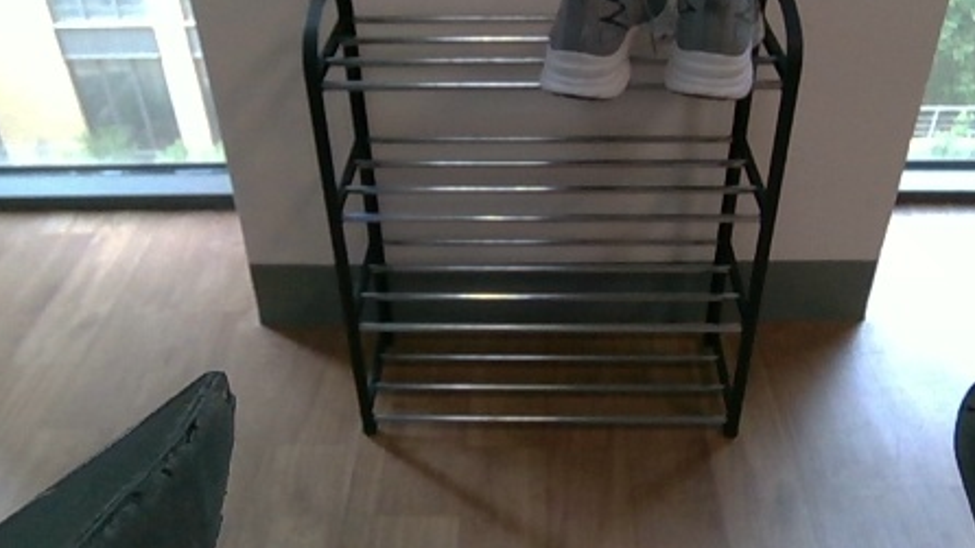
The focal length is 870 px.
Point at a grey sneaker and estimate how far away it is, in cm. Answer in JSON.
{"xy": [715, 18], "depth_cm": 79.9}
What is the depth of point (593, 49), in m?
0.822
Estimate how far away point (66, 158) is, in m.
1.651
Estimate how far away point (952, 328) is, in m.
1.285
